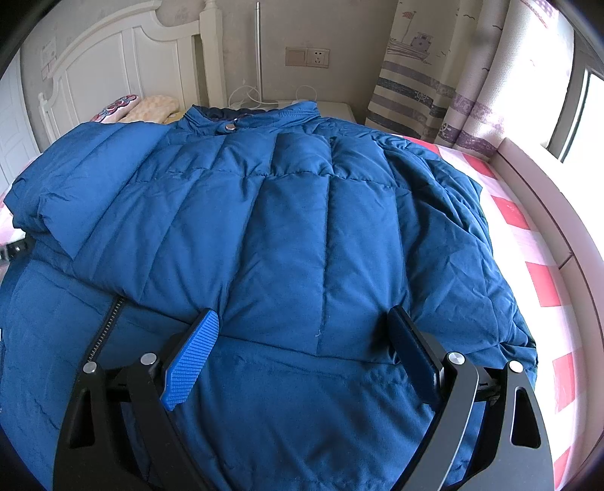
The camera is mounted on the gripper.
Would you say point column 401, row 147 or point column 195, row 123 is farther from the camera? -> point column 195, row 123
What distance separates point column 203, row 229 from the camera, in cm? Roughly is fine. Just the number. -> 14
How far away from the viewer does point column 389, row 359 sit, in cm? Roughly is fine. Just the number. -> 10
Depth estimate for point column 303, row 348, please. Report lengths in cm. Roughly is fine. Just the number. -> 10
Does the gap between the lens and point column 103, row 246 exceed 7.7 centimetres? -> yes
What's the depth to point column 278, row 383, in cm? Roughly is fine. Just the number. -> 9
